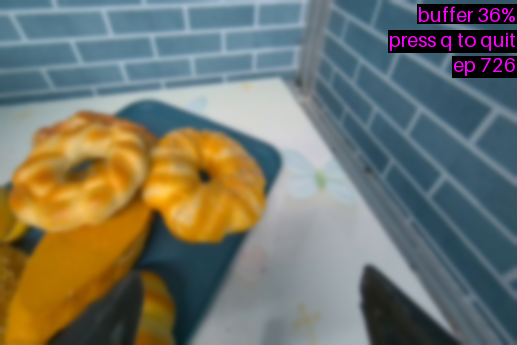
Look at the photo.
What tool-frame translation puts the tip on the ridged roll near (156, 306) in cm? left by 6.5 cm, down by 8.8 cm, forward by 4.4 cm
